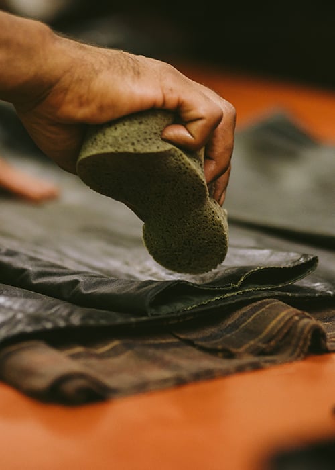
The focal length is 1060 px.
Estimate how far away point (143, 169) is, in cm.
61.5
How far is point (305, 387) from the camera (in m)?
0.60
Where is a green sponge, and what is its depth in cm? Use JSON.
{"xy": [157, 189], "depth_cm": 63.0}
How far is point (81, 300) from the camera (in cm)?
64.9
